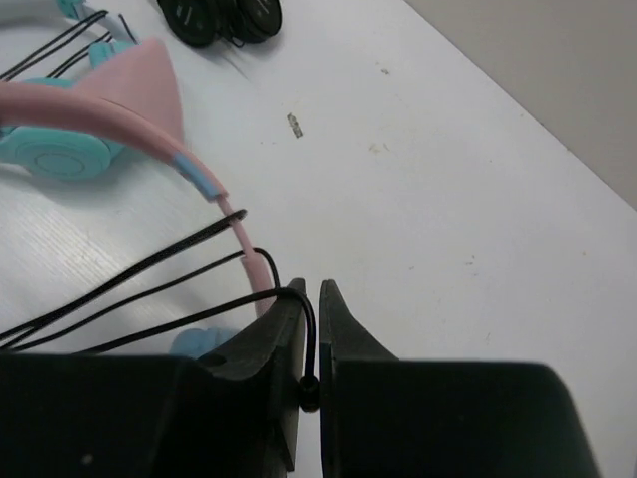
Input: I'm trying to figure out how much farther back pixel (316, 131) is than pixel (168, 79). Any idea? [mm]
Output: Around 273 mm
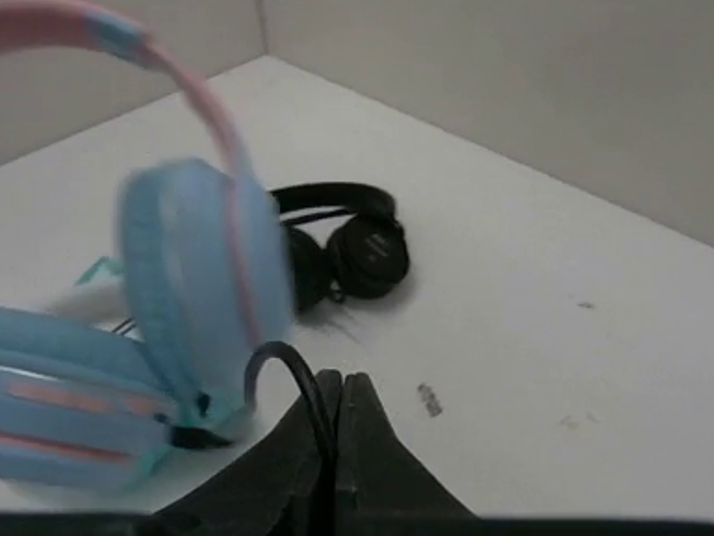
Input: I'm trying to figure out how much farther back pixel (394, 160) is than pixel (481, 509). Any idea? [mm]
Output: Around 323 mm
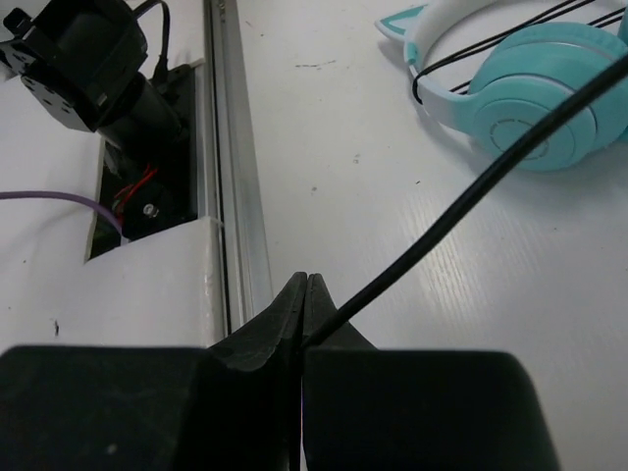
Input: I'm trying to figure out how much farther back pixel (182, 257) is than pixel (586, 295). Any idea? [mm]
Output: Around 94 mm
